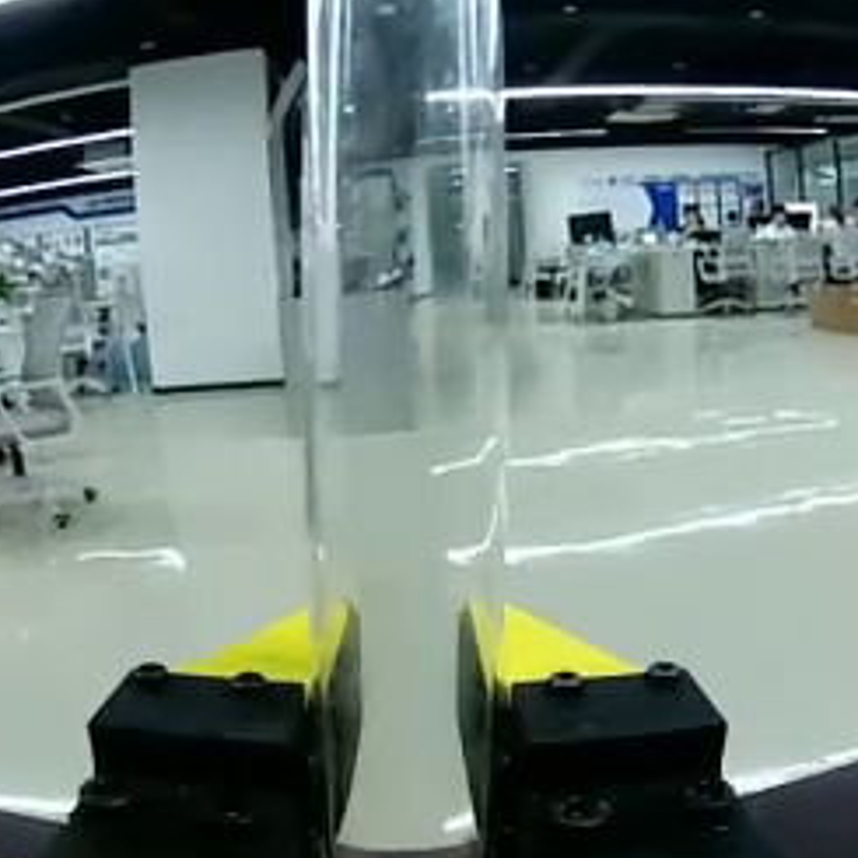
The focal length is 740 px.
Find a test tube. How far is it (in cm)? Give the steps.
Location: (400, 232)
Endpoints: (309, 471), (502, 471)
Apparent size = 502 - 309 = 193 px
Physical size ≈ 2.3 cm
Distance from the camera = focal length · physical size / apparent size = 740 · 2.3 / 193 = 8.8 cm
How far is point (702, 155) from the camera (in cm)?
518.1
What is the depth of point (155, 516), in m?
2.67
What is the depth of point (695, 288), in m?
5.46
